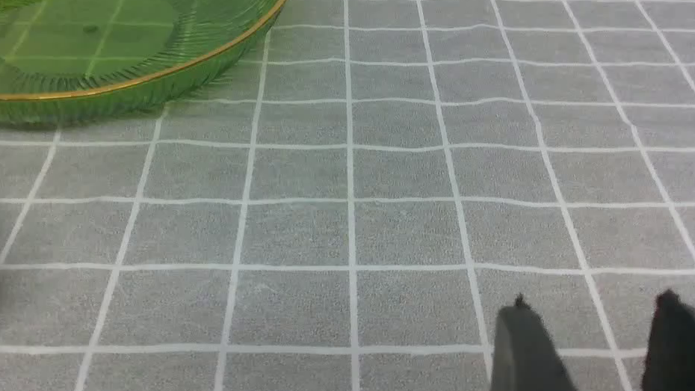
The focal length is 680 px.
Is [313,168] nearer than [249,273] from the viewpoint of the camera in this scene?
No

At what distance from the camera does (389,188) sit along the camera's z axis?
0.308 meters

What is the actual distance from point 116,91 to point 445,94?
0.167m

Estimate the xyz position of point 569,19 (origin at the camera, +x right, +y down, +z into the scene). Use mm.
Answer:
(136, -109, 422)

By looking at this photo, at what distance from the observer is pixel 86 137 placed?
0.330 meters

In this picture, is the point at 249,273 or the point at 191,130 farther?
the point at 191,130

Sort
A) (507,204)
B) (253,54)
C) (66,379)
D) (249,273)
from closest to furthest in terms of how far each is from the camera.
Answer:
(66,379), (249,273), (507,204), (253,54)

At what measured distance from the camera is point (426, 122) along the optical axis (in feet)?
1.128

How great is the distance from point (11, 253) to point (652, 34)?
366mm

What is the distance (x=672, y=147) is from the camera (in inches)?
13.14

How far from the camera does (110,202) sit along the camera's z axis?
11.74 inches

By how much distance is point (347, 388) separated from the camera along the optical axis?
23.5 cm

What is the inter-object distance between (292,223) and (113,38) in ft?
0.614

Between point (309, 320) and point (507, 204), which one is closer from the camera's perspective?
point (309, 320)

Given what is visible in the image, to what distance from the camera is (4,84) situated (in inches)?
14.14

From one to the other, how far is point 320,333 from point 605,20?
11.30 inches

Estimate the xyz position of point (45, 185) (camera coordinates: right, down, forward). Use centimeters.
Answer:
(-13.7, -0.4, 30.4)

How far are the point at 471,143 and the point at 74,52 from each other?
0.752 ft

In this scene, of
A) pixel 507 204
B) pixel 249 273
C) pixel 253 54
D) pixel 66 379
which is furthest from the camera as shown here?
pixel 253 54

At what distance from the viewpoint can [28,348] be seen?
0.243 meters

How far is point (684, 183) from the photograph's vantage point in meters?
0.316

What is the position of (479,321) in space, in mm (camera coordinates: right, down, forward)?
(49, 47, 256)

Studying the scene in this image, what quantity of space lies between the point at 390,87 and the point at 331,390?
186mm
